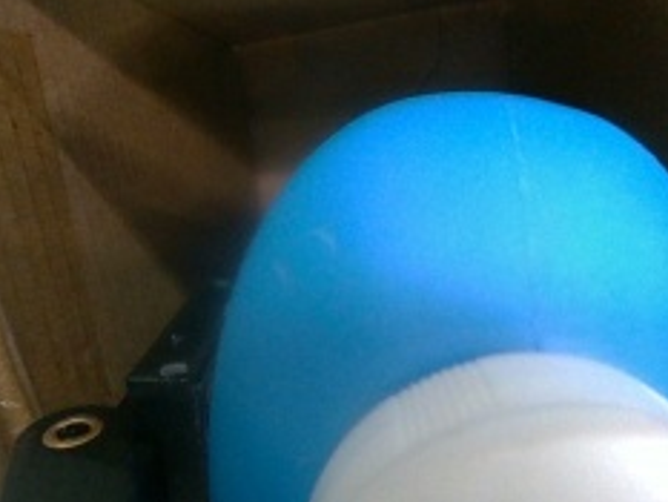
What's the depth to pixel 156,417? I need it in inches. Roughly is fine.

3 inches

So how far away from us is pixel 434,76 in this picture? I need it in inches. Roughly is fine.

9 inches

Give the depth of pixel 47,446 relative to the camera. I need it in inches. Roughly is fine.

3 inches

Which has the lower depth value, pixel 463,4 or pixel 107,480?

Pixel 107,480

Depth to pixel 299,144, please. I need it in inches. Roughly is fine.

9 inches

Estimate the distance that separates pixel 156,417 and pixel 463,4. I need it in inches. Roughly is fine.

7 inches

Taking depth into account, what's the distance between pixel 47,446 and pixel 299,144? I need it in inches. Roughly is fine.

6 inches

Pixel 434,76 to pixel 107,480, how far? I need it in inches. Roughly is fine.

7 inches

